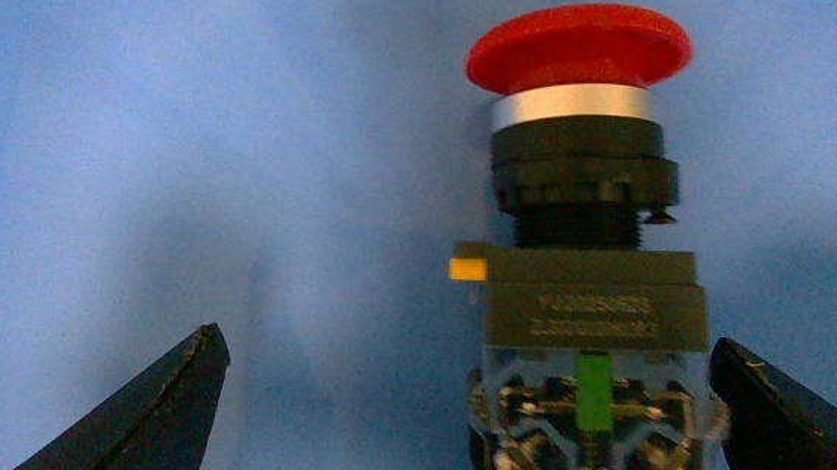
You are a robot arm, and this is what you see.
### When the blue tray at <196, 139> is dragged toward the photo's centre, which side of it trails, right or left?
left

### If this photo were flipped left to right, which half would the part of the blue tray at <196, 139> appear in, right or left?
right

